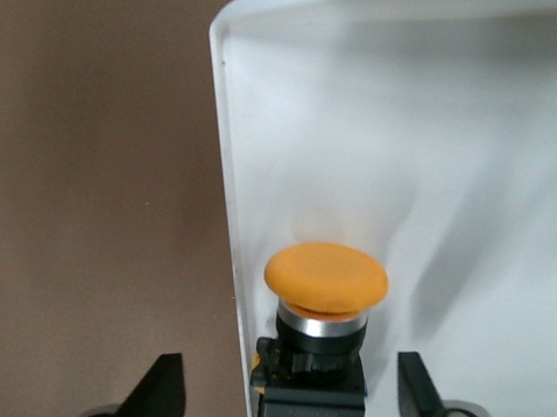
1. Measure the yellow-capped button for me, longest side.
~3.8 centimetres
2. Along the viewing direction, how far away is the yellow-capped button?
~13.8 centimetres
